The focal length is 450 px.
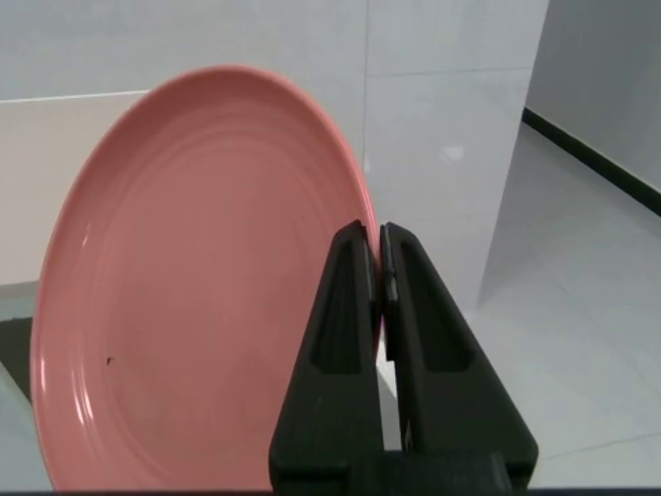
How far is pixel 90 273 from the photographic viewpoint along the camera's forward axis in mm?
187

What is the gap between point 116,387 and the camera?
0.18 meters

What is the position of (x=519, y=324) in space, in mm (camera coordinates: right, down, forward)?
(544, 222, 1287)

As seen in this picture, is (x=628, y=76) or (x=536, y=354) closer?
(x=536, y=354)

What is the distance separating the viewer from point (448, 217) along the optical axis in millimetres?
1298

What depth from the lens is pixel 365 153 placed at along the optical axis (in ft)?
3.67

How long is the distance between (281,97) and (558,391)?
49.00 inches

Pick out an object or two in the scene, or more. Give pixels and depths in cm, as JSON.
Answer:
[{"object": "pink plate", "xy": [193, 276], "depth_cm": 17.3}]

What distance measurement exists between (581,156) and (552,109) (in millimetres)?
333

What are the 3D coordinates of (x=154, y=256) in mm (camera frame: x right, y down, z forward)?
(-70, 4, 180)

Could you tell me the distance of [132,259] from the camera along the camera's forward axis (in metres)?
0.18

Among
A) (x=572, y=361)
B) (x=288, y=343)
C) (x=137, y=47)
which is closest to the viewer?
(x=288, y=343)

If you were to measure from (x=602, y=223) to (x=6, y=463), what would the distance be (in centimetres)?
173.2

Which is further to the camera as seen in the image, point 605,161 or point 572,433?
point 605,161

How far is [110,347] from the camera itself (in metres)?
0.18

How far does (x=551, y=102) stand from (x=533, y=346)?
1401mm

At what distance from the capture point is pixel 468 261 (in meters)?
1.40

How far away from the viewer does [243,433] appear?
0.15m
